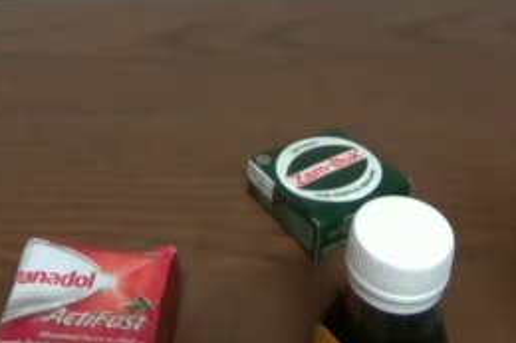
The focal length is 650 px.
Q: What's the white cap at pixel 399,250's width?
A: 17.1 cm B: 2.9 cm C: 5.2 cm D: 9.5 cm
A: B
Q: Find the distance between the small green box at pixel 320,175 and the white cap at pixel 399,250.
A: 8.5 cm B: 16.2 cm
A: B
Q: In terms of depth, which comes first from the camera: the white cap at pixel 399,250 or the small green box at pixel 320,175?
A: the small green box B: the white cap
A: B
